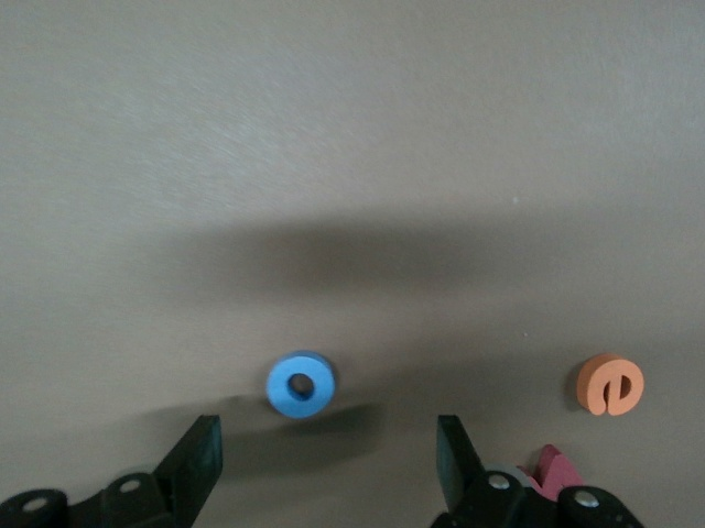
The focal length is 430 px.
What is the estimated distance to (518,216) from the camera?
6.68 inches

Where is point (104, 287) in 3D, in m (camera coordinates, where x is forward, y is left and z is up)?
(0.156, 0.093, -0.007)

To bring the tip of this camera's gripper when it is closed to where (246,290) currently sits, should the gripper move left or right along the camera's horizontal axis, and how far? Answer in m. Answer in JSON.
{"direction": "left", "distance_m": 0.031}

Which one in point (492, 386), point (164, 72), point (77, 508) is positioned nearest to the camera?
point (77, 508)

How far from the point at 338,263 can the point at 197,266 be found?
0.173 ft

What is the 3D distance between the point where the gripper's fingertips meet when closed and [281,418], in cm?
2.1

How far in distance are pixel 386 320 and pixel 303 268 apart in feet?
0.127

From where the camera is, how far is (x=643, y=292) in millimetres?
181

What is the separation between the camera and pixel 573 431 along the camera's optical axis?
0.617ft

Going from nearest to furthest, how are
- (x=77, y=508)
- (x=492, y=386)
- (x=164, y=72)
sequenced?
1. (x=77, y=508)
2. (x=164, y=72)
3. (x=492, y=386)

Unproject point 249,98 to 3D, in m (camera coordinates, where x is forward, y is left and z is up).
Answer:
(0.152, 0.038, 0.061)

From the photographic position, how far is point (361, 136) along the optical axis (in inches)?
6.24

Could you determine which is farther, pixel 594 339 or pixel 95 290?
pixel 594 339

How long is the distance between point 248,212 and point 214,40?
61 millimetres

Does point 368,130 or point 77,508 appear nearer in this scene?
point 77,508

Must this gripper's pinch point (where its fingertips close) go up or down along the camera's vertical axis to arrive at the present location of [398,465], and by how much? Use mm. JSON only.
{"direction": "down", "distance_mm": 22}

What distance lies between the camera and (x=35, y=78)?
14.4 cm

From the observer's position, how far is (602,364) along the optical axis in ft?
0.583

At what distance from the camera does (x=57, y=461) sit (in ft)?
0.539

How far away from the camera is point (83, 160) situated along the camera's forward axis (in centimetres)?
14.9

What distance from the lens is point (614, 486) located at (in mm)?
195

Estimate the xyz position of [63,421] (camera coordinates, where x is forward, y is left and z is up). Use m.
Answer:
(0.162, 0.112, -0.059)

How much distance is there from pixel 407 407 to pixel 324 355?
4.2 centimetres

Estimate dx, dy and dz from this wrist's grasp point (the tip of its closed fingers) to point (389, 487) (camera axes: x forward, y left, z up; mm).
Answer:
(18, -25, -32)

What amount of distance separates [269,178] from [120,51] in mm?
65

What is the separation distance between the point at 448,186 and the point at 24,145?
0.152 meters

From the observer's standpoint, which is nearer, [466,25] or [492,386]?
[466,25]
